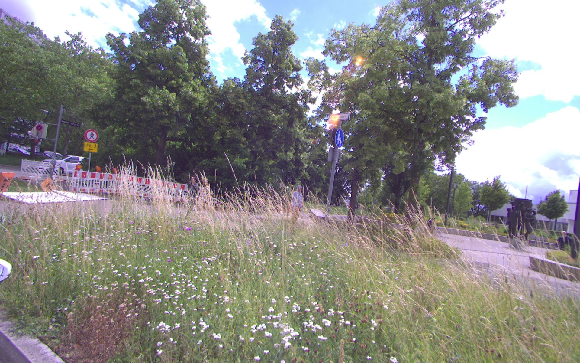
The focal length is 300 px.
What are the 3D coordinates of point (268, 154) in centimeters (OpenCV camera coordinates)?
(-139, -206, 1806)

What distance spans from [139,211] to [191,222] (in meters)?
0.89

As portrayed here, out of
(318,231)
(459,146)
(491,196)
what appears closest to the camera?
(318,231)

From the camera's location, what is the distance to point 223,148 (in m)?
17.7

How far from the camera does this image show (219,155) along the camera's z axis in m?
18.0

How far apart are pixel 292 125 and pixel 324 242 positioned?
48.1 feet

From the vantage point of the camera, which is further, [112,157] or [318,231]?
[112,157]

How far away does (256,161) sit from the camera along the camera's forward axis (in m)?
20.0

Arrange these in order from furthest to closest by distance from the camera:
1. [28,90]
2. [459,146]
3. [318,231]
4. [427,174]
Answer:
1. [28,90]
2. [459,146]
3. [427,174]
4. [318,231]

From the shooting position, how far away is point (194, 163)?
20159mm

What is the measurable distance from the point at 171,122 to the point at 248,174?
15.4 feet

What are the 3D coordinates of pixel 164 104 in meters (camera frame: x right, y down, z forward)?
(-6.34, -4.08, 14.92)

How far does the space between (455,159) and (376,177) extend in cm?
525

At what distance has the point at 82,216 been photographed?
15.9 feet

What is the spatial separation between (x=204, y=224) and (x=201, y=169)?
12.4 meters

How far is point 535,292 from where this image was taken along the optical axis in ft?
22.1

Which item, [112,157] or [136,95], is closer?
[136,95]

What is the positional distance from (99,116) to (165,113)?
4108 millimetres

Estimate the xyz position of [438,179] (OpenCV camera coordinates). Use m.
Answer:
(36.16, -2.38, 73.08)

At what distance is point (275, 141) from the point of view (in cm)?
1818

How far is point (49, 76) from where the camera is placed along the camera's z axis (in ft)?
91.6

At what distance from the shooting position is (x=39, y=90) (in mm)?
32290

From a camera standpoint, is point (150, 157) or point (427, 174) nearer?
point (427, 174)
